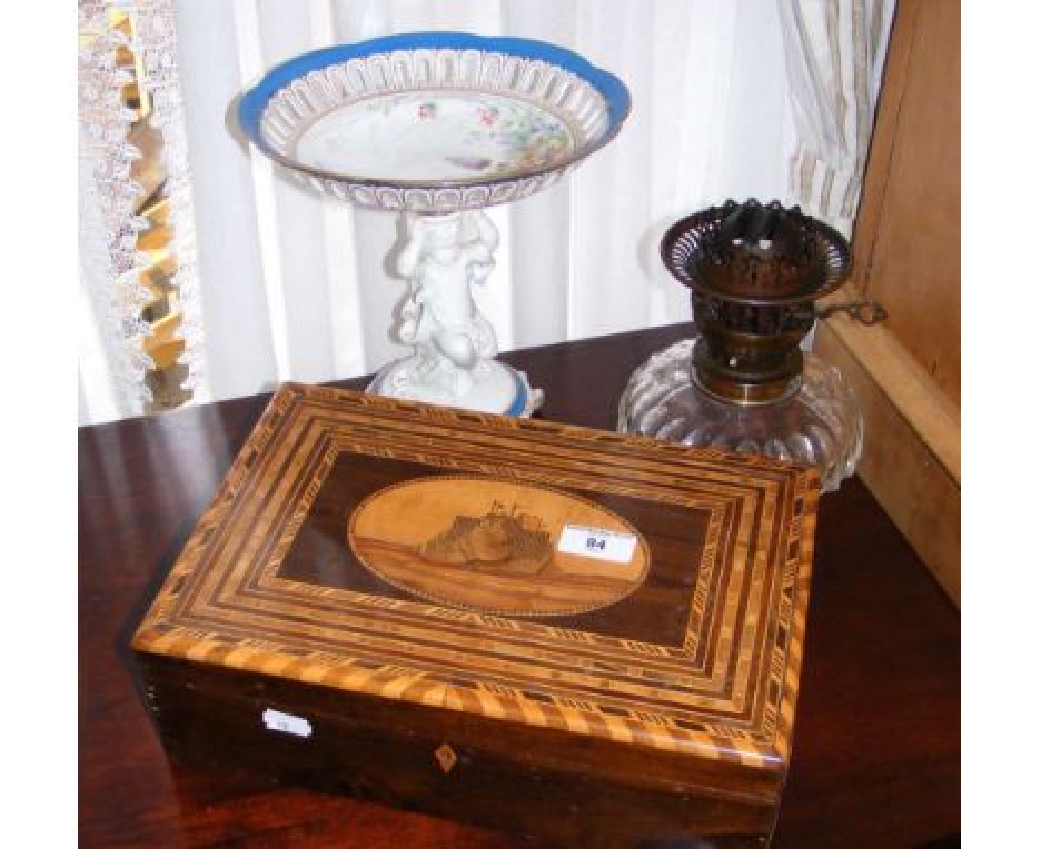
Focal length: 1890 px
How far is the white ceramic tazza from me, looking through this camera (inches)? 44.7 in.
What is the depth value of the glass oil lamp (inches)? 41.9 in.
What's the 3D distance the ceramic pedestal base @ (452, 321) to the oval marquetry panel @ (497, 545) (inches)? 7.4 in.
